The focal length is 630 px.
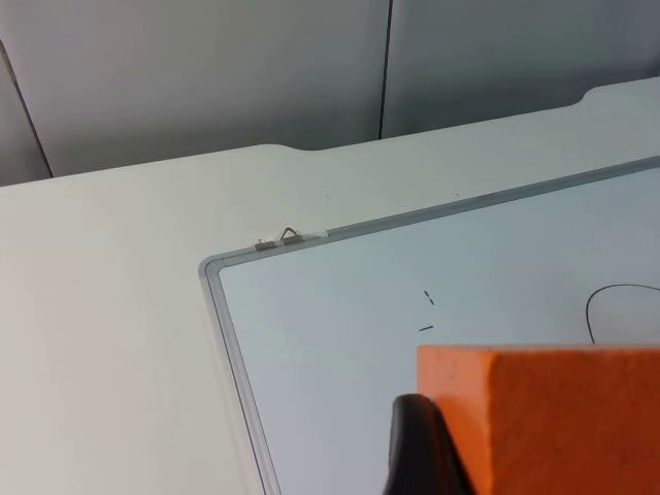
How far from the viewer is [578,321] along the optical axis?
1.755 feet

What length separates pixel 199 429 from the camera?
18.39 inches

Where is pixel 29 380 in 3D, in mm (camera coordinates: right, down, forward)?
(-237, 95, 498)

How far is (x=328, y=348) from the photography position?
0.515 m

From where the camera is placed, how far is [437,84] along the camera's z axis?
0.783 m

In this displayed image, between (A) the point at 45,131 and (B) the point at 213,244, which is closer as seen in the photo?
(B) the point at 213,244

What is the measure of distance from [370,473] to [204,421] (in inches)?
5.07

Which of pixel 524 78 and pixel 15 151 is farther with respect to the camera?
pixel 524 78

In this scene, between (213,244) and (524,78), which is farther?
(524,78)

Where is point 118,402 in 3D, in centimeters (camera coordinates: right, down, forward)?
(-16.4, 10.9, 48.3)

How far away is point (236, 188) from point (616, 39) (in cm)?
52.5

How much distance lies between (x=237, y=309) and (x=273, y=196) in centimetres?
16.2

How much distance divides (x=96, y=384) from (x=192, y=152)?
0.353 meters

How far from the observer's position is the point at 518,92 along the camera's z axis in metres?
0.828

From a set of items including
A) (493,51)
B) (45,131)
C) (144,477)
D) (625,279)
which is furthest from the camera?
(493,51)

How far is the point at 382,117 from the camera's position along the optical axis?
79.8cm

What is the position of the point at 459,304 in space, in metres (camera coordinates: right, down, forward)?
(0.109, 0.040, 0.548)

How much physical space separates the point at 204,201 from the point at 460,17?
0.359 meters

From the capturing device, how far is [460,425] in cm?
10.1

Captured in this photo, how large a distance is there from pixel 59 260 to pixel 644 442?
585mm

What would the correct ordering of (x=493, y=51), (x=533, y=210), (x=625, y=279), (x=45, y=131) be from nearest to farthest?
(x=625, y=279)
(x=533, y=210)
(x=45, y=131)
(x=493, y=51)

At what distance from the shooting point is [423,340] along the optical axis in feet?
1.706

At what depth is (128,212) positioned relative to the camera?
25.17 inches
